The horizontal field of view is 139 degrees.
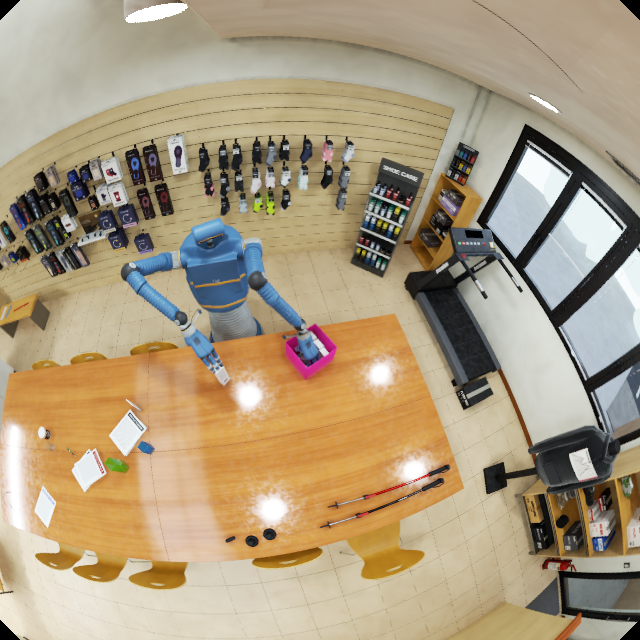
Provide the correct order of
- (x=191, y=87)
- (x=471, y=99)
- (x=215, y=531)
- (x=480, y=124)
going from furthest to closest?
(x=480, y=124), (x=471, y=99), (x=191, y=87), (x=215, y=531)

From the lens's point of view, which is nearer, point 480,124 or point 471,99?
point 471,99

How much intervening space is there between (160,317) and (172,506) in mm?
2268

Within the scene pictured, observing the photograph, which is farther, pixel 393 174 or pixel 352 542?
pixel 393 174

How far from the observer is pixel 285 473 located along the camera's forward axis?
57.46 inches

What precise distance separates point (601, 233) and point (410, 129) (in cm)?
777.2

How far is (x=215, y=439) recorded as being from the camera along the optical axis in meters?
1.520

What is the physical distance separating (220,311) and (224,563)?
7.426 ft

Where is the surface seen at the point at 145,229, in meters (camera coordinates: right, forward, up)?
(-2.120, 2.597, 1.099)

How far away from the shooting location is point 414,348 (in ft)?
9.786

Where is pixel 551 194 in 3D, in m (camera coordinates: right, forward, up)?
(8.763, 6.456, 4.750)

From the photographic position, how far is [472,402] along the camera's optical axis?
97.22 inches

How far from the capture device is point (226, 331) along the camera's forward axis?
7.317ft

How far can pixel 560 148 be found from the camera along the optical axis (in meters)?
1.401

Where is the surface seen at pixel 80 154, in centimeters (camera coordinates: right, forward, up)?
(-243.9, 150.4, 168.5)

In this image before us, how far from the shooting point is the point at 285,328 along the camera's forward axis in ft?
9.678

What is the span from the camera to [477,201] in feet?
8.791

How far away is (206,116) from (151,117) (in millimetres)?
551

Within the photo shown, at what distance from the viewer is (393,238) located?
3040mm

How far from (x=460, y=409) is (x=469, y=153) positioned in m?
3.088

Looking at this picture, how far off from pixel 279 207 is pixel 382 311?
5.911 ft

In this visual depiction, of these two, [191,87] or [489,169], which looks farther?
[489,169]

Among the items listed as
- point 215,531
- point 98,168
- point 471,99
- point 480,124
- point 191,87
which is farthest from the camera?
point 480,124
